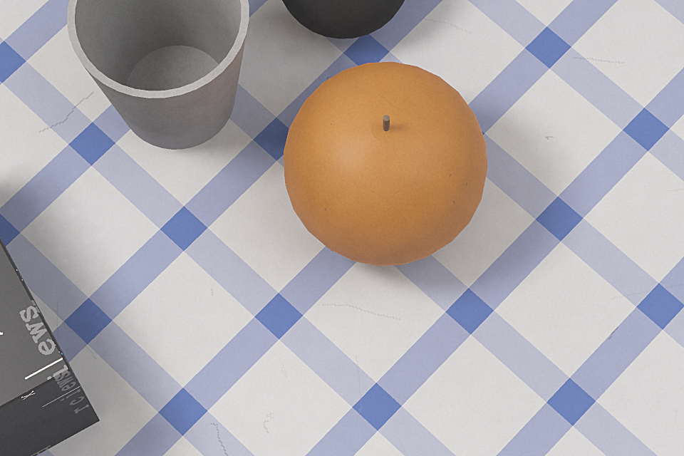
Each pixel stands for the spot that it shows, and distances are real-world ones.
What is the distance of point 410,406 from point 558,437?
6.0 centimetres

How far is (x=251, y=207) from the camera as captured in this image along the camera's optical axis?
78.2 cm

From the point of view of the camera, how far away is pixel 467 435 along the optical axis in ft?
2.459

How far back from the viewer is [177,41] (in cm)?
80.0

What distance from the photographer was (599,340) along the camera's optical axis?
76.2 centimetres

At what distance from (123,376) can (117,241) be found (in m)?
0.058

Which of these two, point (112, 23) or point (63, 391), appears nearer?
point (63, 391)

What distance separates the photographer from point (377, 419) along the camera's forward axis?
2.468 feet

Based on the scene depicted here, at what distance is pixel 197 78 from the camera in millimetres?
798

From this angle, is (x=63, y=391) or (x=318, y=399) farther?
(x=318, y=399)

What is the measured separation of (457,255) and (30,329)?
185mm

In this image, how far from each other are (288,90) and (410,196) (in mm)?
110

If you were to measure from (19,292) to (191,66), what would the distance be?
0.153 meters

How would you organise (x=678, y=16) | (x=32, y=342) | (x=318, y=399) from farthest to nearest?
(x=678, y=16) → (x=318, y=399) → (x=32, y=342)

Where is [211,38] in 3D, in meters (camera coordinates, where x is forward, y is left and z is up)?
(0.788, 0.054, 0.079)

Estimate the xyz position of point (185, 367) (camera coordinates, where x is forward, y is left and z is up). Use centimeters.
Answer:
(76.0, 6.3, -5.6)

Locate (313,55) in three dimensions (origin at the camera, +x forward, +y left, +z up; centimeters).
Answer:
(80.5, 1.2, 7.3)

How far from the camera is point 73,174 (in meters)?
0.788

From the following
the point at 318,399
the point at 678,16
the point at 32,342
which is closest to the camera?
the point at 32,342

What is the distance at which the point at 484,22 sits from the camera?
80.9 cm

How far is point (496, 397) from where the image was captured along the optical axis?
75.5 centimetres

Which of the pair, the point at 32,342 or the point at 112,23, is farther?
the point at 112,23
